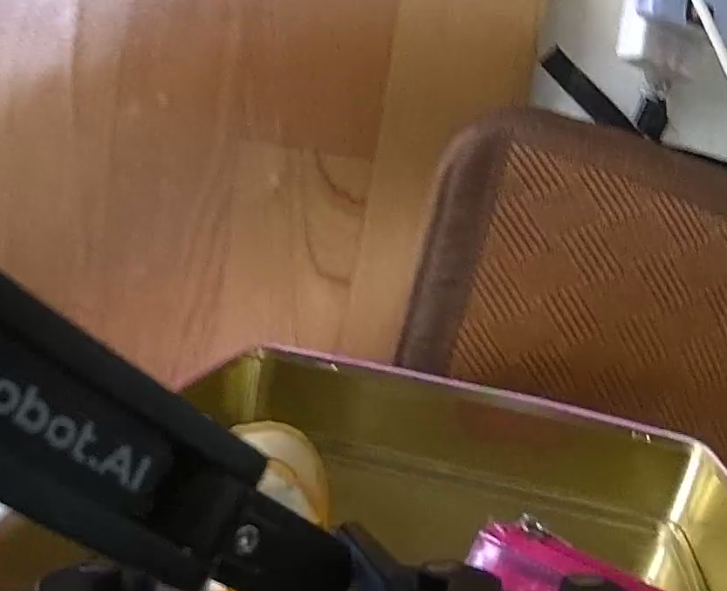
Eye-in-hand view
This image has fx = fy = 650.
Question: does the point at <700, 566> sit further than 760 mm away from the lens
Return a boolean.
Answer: false

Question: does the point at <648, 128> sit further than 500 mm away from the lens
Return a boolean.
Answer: false

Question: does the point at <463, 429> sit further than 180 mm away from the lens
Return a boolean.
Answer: true

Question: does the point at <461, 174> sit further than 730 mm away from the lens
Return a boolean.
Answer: false

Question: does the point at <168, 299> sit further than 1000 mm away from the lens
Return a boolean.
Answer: false

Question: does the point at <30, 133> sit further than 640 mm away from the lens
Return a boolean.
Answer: false

